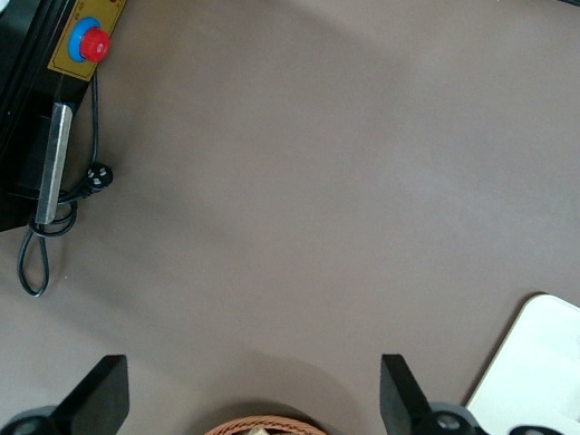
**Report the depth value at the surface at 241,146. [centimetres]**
58.2 cm

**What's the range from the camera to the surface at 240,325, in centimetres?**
61.5 cm

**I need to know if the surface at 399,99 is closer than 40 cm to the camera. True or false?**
false

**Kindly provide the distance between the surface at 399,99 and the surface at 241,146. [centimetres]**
21.9 cm

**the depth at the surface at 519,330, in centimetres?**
59.1 cm

